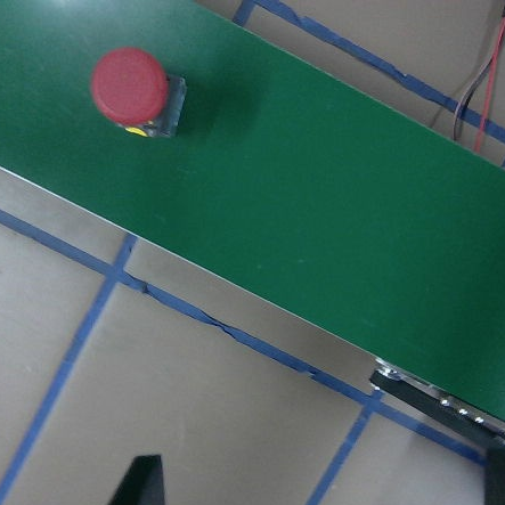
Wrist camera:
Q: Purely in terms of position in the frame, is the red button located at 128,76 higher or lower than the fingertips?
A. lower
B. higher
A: B
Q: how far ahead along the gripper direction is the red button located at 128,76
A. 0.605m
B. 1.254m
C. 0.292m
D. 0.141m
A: D
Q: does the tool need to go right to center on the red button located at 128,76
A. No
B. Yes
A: A
